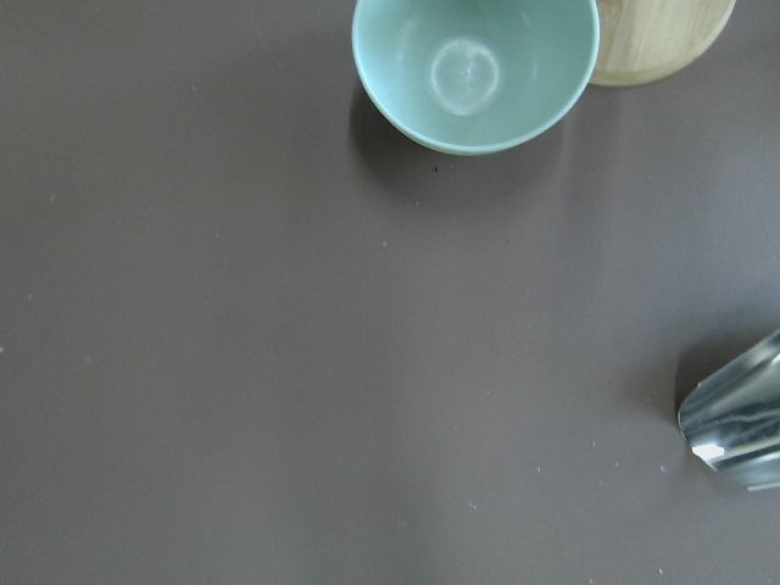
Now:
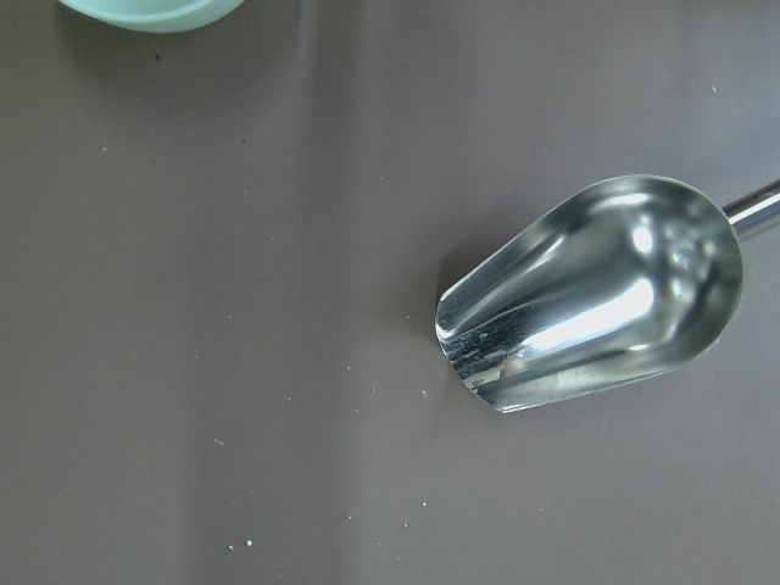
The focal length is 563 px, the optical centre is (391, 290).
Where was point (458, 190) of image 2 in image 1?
[697, 289]
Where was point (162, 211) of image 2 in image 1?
[433, 297]
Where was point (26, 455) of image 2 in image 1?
[295, 510]
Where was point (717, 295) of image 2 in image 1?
out of view
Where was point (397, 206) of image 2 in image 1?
[642, 301]
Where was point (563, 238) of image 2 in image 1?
out of view
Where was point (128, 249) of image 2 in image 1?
[401, 329]
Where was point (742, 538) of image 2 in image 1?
out of view
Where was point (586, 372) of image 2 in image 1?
out of view
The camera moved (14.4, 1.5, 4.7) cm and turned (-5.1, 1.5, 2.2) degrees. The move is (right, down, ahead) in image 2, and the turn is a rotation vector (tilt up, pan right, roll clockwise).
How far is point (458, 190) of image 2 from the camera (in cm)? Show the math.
Same point in image 1: (697, 289)
Lens distortion: small
Without the rotation = (697, 289) rotated by (5.1, -1.5, -2.2) degrees = (678, 228)
Shift in x = 678 - 458 = 220 px
Pixels from centre = 678 - 391 = 287 px
Depth = (focal length * move right - pixels from centre * move ahead) / shift = (563 * 14.4 - 287 * 4.7) / 220 = (8107.2 - 1348.9) / 220 = 6758.3 / 220 = 30.7 cm
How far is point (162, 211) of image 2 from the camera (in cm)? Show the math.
Same point in image 1: (433, 297)
Lens distortion: small
Without the rotation = (433, 297) rotated by (5.1, -1.5, -2.2) degrees = (418, 246)
Shift in x = 418 - 162 = 256 px
Pixels from centre = 418 - 391 = 27 px
Depth = (focal length * move right - pixels from centre * move ahead) / shift = (563 * 14.4 - 27 * 4.7) / 256 = (8107.2 - 126.9) / 256 = 7980.3 / 256 = 31.2 cm
